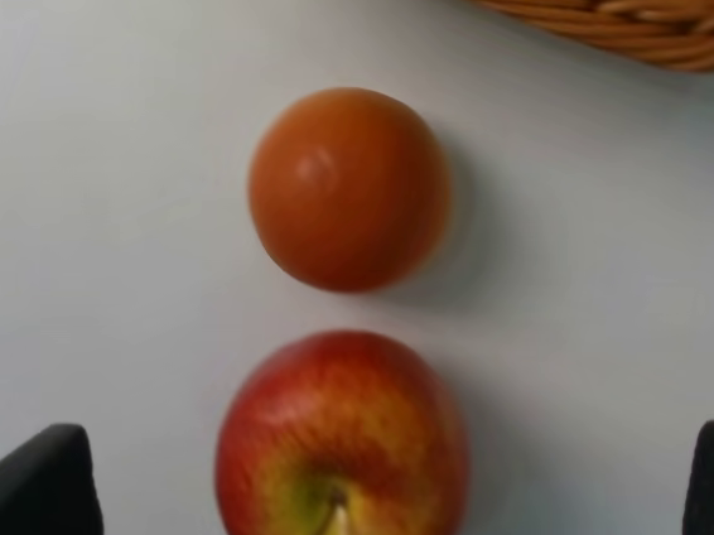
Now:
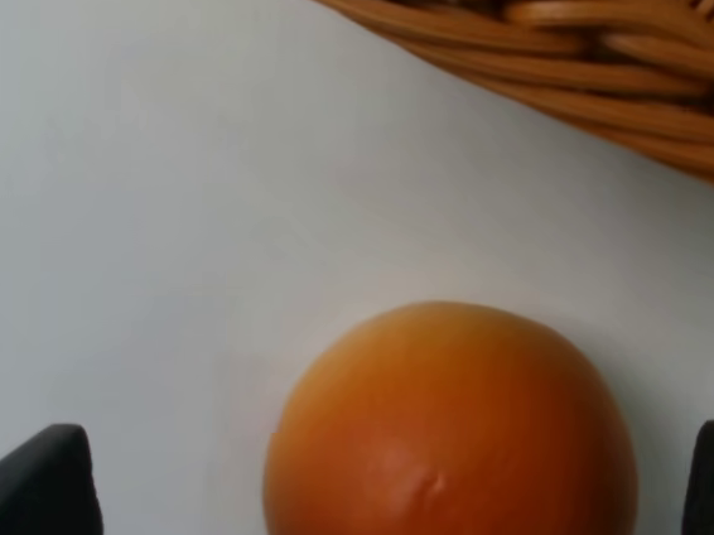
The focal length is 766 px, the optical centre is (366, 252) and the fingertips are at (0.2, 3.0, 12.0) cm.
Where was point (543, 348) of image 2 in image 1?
[391, 107]
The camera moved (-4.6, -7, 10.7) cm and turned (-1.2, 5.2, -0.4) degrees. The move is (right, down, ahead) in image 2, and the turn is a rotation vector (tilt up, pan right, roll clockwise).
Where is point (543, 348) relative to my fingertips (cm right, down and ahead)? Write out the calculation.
Same point in image 1: (391, 107)
Lens distortion: small
Corrected for the turn = (391, 107) rotated by (1.2, -5.2, 0.4) degrees = (322, 90)
Shift in y = 90 - 348 = -258 px
Pixels from centre = 90 - 252 = -162 px
Depth = (focal length × move down - pixels from centre × move ahead) / shift = (766 × (-7) - (-162) × 10.7) / (-258) = (-5362 - (-1733.4)) / (-258) = -3628.6 / (-258) = 14.1 cm
Right of the camera = (x - centre x) × depth / focal length = (543 - 366) × 14.1 / 766 = 3.3 cm
Down from the camera = (y - centre y) × depth / focal length = (348 - 252) × 14.1 / 766 = 1.8 cm
From the fingertips = (right, down, depth) - fingertips = (3.3, 1.8, 14.1) - (0.2, 3.0, 12.0) = (3.1, -1.2, 2.1) cm
Would the fingertips close on that exact spot? no
